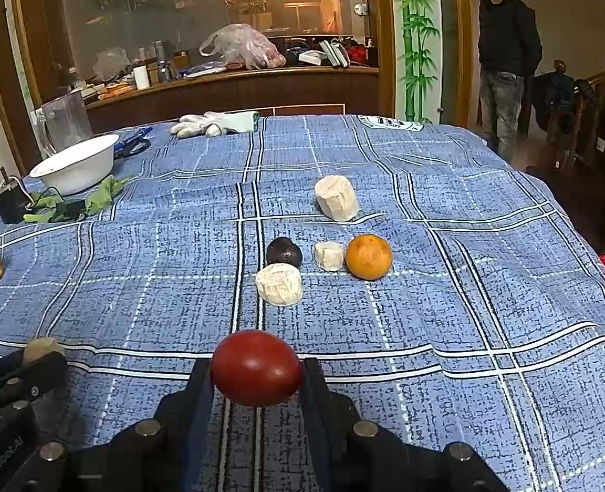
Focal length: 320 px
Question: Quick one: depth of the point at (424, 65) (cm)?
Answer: 90.0 centimeters

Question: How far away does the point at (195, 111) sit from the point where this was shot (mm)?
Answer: 844 millimeters

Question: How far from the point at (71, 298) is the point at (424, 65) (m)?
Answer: 1.118 meters

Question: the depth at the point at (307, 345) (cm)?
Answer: 17.4 centimeters

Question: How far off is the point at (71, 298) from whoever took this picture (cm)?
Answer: 20.5 centimeters

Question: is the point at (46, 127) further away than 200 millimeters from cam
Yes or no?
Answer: yes

